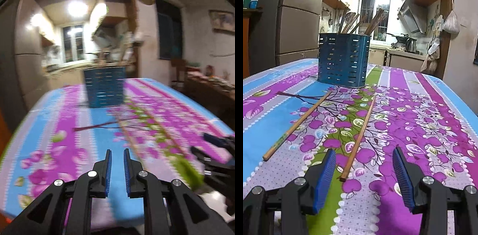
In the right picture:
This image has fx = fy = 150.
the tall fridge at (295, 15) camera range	847 millimetres
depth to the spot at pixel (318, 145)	187 millimetres
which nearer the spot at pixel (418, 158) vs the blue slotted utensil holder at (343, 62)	The spot at pixel (418, 158)
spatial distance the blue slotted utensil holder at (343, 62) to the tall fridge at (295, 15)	892 millimetres
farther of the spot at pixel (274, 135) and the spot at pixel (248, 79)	The spot at pixel (248, 79)
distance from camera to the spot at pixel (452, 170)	161 millimetres
